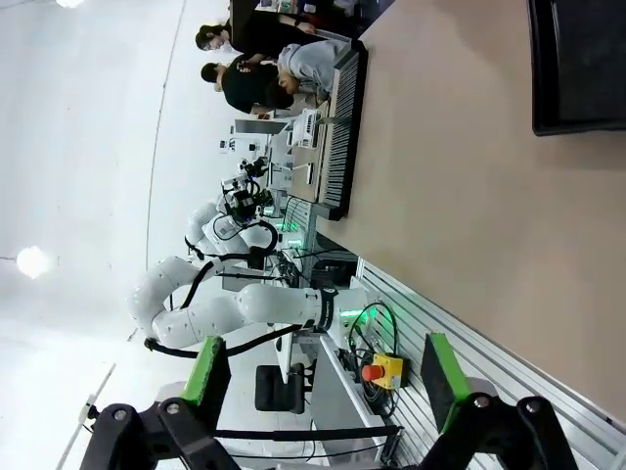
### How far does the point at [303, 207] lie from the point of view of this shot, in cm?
235.0 cm.

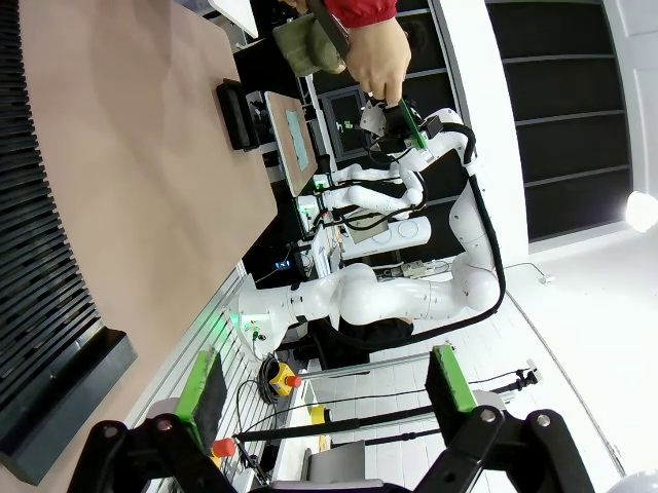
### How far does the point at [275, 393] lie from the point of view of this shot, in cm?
110.2 cm.

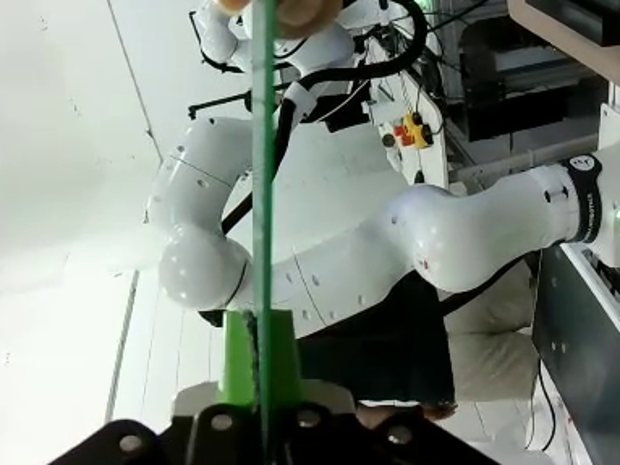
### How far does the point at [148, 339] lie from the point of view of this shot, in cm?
355.0 cm.

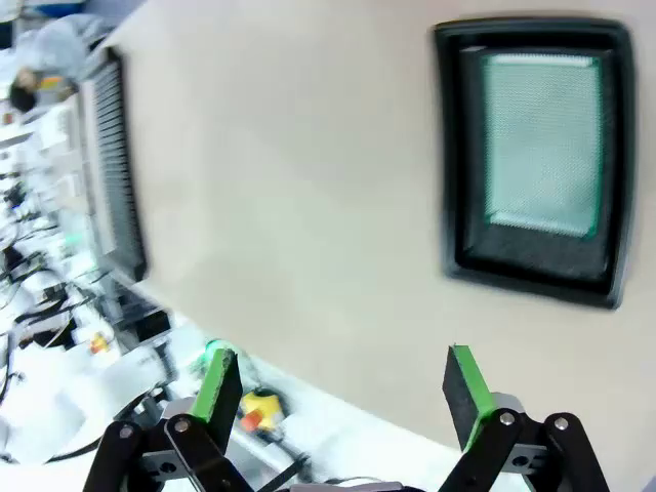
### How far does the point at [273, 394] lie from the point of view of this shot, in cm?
81.9 cm.

